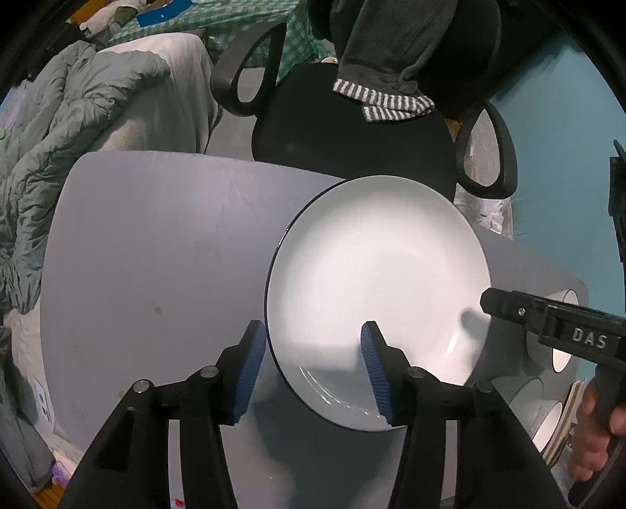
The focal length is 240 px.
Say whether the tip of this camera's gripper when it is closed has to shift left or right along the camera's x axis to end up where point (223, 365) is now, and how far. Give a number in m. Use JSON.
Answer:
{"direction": "left", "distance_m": 0.034}

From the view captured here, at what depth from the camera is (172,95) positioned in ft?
1.754

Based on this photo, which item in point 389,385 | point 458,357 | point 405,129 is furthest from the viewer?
point 405,129

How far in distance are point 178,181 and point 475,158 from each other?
1.032 m

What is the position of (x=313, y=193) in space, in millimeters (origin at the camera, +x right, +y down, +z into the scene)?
(1, -58, 193)

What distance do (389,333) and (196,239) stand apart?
0.167m

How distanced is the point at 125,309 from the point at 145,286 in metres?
0.032

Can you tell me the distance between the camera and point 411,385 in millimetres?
71

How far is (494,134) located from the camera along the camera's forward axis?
614 millimetres

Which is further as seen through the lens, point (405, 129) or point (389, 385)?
point (405, 129)

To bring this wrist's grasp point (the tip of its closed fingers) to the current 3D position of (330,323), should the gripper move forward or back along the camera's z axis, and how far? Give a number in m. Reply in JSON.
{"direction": "forward", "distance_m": 0.029}

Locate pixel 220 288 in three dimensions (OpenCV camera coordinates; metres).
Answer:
(-0.071, 0.019, 0.176)

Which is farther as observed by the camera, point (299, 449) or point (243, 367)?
point (299, 449)

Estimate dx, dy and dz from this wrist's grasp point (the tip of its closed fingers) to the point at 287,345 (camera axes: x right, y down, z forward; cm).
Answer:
(-1.5, 1.4, 0.7)

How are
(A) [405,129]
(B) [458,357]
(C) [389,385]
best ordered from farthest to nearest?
(A) [405,129], (B) [458,357], (C) [389,385]

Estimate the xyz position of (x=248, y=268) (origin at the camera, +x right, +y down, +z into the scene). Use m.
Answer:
(-0.049, 0.004, 0.180)

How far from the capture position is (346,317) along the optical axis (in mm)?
165

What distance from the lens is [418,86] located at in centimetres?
47.7

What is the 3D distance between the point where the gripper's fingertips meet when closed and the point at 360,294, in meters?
0.054

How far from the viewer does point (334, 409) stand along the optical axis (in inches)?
5.22

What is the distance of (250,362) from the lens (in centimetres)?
9.2

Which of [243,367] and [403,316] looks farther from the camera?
[403,316]

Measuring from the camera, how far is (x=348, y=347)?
161 millimetres

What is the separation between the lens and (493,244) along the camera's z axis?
216mm

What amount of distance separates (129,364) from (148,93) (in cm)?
71.4

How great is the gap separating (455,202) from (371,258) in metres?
0.647

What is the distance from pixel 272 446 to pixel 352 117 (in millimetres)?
578
